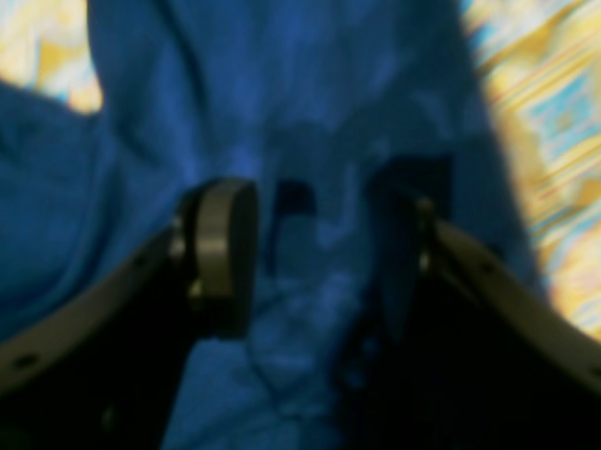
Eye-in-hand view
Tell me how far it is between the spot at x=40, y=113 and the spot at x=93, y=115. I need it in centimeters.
2.3 cm
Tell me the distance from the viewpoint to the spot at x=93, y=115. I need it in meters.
0.166 m
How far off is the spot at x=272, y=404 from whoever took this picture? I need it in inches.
7.5 in
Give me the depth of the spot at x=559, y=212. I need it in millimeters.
169 mm
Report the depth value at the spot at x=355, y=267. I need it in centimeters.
17.6 cm
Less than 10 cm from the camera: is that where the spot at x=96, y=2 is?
no
